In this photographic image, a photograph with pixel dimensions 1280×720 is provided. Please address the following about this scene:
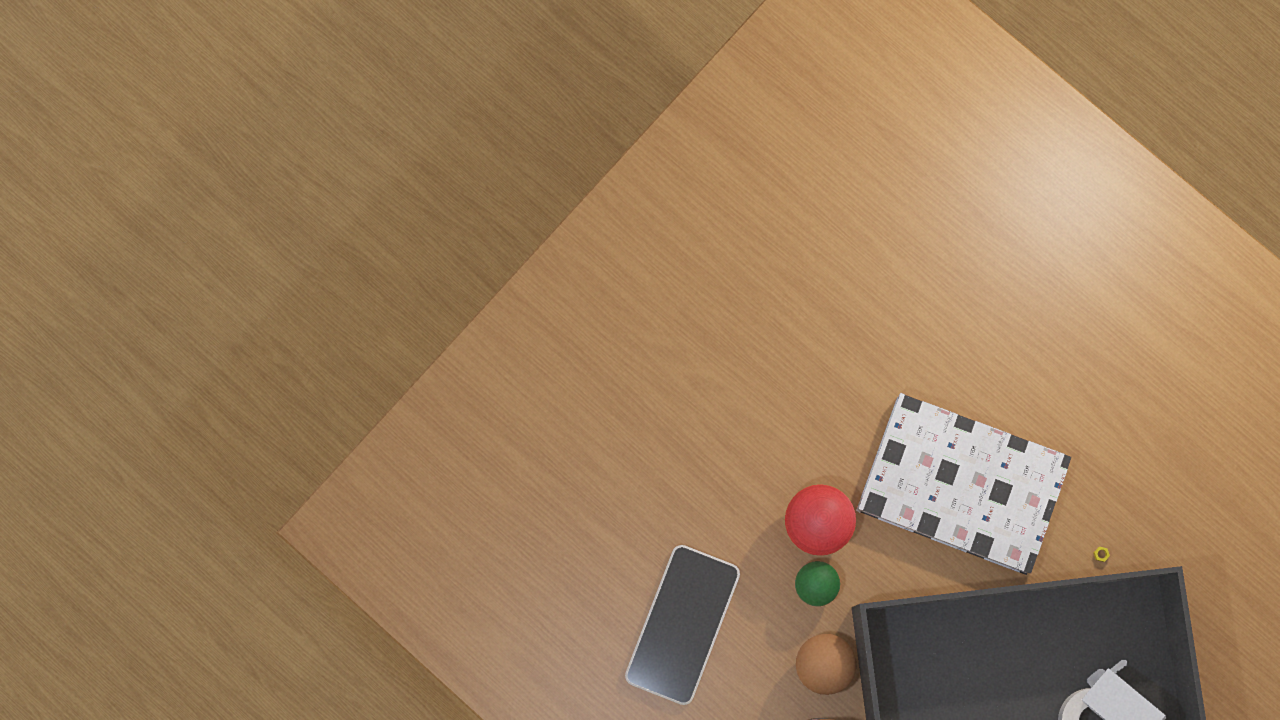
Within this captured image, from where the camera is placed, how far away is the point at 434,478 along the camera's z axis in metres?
2.01

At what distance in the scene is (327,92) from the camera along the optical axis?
2757mm

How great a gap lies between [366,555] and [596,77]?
3.170ft

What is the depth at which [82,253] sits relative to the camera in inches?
107.16

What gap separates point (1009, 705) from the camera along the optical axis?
6.483 ft

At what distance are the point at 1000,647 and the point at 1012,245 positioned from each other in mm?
392

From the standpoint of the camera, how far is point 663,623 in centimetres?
198.2

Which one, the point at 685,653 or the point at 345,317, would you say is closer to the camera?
the point at 685,653

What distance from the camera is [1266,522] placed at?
200.7cm

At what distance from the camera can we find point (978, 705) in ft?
6.48

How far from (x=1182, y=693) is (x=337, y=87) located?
1385mm

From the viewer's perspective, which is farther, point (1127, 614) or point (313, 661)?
point (313, 661)

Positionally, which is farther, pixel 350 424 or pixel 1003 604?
pixel 350 424

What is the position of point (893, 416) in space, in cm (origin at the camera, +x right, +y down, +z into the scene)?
(24.3, 5.4, 199.8)

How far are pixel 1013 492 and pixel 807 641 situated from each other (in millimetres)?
244

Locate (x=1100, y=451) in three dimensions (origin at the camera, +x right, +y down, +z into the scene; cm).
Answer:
(44.5, 8.8, 201.7)

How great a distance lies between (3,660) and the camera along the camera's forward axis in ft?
8.66
